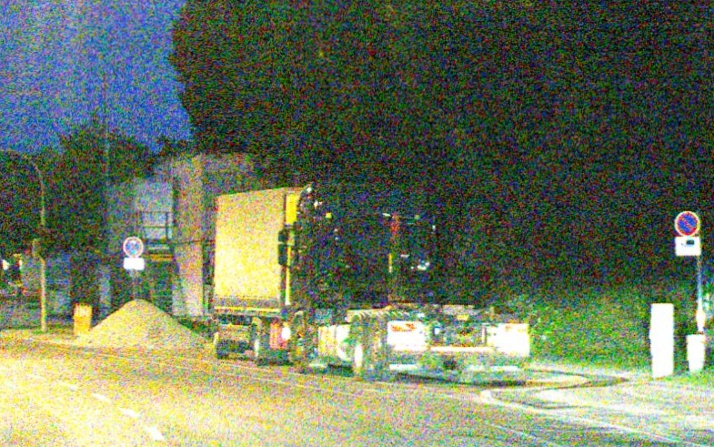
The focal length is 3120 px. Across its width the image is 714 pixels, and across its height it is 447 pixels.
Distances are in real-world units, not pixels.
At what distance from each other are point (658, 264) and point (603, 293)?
309 cm

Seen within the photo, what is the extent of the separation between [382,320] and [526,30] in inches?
740

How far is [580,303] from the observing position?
6534cm

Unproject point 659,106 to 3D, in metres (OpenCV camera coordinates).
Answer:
(6.22, -2.38, 64.01)

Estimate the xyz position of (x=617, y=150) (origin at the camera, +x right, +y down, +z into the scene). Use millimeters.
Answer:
(5510, -1546, 65974)

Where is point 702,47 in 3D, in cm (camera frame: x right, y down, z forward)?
(723, -365, 6509)

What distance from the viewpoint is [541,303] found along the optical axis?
218ft

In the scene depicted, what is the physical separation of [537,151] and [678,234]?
14148mm

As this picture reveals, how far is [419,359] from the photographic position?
53744 mm

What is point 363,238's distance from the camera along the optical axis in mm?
60078

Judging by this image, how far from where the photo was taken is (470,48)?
2940 inches

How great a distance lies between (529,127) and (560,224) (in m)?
13.0

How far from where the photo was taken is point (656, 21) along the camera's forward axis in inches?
2581

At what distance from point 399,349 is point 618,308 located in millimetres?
12238

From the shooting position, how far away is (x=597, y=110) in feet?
218

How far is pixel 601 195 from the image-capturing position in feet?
209

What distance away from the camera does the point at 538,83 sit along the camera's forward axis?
75.6 metres
